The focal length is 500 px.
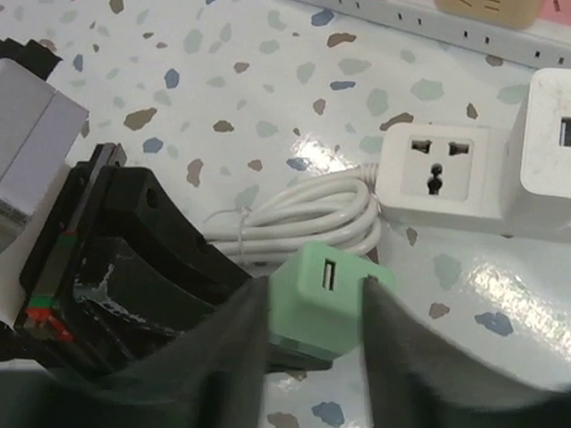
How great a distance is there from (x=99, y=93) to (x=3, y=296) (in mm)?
260

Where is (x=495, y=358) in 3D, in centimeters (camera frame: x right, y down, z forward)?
(11.0, 7.6, 25.2)

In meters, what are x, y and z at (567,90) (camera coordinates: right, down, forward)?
(0.112, -0.049, 0.192)

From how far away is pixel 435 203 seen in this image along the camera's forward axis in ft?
0.83

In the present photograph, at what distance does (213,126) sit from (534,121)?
211 mm

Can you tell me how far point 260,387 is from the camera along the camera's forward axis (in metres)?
0.14

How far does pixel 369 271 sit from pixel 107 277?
0.09 m

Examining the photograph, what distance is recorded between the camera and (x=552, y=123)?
0.19m

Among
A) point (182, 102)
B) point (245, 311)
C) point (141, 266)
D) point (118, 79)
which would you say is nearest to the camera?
point (245, 311)

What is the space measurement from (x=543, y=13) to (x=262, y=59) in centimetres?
17.6

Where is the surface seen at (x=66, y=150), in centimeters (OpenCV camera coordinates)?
(-5.4, -1.5, 12.6)

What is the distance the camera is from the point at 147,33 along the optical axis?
0.38m

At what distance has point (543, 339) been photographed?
247mm

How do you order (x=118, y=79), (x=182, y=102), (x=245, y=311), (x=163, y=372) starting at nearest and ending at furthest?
(x=163, y=372)
(x=245, y=311)
(x=182, y=102)
(x=118, y=79)

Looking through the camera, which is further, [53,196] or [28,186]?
[53,196]

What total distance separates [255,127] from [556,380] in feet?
0.75

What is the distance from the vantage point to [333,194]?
286mm

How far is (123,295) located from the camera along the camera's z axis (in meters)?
0.16

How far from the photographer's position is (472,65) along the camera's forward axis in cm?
29.7

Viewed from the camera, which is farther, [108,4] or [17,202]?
[108,4]

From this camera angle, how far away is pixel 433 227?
11.00 inches

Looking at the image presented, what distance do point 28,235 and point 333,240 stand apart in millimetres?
146

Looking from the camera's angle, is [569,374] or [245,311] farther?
[569,374]
